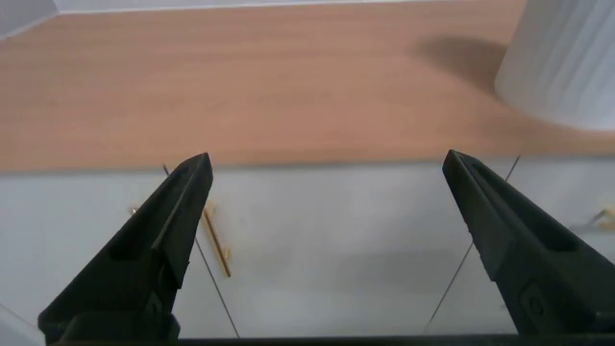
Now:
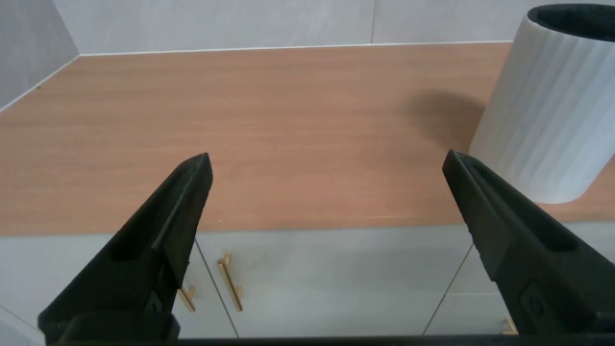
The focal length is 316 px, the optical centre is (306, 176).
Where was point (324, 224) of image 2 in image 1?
[323, 155]
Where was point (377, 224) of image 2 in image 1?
[387, 155]
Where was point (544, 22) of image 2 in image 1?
out of view
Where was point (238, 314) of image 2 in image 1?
[225, 282]
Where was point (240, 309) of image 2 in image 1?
[228, 275]
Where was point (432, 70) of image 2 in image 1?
[445, 20]
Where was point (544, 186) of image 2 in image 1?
[594, 106]
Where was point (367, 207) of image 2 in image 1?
[375, 138]
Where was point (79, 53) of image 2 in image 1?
[57, 9]
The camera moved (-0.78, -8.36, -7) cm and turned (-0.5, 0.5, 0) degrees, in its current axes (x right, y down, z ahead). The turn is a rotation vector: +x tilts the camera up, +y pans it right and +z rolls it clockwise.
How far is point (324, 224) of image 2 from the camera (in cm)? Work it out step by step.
Match in image 1: (323, 155)
Lens distortion: small
Without the rotation = (323, 155) rotated by (0.5, -0.5, 0) degrees = (320, 152)
Parallax in y = 152 - 224 = -72 px
Pixels from centre = 152 - 176 = -24 px
Depth = (focal length * move down - pixels from centre * move ahead) / parallax = (316 * (-8.36) - (-24) * (-7)) / (-72) = (-2641.76 - 168) / (-72) = -2809.76 / (-72) = 39.0 cm
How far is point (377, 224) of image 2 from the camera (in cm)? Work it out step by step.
Match in image 1: (387, 155)
Lens distortion: small
Without the rotation = (387, 155) rotated by (0.5, -0.5, 0) degrees = (384, 152)
Parallax in y = 152 - 224 = -72 px
Pixels from centre = 152 - 176 = -24 px
Depth = (focal length * move down - pixels from centre * move ahead) / parallax = (316 * (-8.36) - (-24) * (-7)) / (-72) = (-2641.76 - 168) / (-72) = -2809.76 / (-72) = 39.0 cm
